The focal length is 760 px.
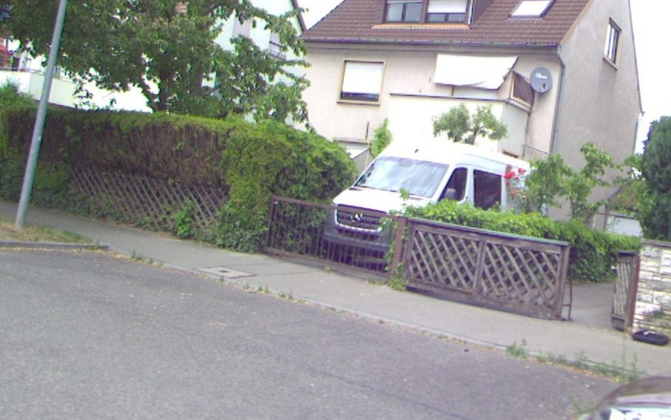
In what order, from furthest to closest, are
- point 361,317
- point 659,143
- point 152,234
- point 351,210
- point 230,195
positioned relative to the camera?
point 152,234 → point 230,195 → point 351,210 → point 659,143 → point 361,317

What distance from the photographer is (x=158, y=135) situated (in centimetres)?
1536

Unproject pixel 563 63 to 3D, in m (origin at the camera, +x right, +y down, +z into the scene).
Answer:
(7.31, -4.54, 23.44)

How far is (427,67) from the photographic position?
26.5 m

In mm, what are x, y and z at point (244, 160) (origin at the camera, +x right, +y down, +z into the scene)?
(-1532, -825, 13532)

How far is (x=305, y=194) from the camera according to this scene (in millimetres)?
14054

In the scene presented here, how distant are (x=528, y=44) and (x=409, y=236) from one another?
14322 millimetres

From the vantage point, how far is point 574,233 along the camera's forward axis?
17028 mm

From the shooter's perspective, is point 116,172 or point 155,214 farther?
point 116,172

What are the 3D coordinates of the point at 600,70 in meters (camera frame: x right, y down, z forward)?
(9.76, -4.93, 26.71)

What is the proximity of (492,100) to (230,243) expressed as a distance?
11.7m

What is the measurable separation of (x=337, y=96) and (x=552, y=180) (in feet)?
45.9

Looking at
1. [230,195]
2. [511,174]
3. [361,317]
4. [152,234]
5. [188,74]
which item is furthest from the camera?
[188,74]

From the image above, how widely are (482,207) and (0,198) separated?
11445 mm

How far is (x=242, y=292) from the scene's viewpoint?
1003 centimetres

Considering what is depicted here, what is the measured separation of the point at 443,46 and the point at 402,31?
2308 millimetres

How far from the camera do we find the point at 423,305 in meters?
10.2

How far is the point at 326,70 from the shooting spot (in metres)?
29.1

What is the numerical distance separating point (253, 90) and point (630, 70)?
1771 cm

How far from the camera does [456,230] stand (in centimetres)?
1097

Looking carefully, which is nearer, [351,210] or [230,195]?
[351,210]

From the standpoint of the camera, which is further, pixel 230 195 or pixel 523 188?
pixel 523 188

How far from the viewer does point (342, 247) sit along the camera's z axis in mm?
12545
